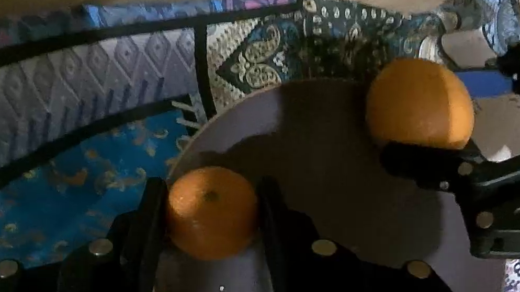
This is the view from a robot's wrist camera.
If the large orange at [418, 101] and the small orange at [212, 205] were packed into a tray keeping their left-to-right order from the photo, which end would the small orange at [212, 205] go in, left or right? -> left
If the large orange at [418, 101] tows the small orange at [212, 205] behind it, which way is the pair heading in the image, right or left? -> right
